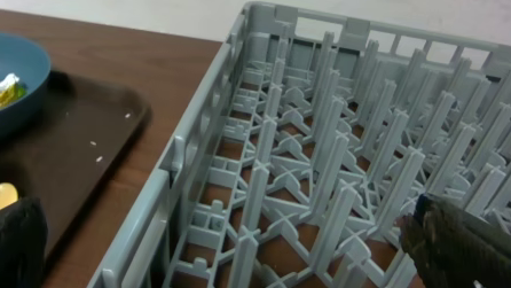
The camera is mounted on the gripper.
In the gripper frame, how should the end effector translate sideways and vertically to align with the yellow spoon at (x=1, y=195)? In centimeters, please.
Go 16.9 centimeters left and 11.9 centimeters down.
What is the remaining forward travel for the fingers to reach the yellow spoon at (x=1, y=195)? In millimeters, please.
151 millimeters ahead.
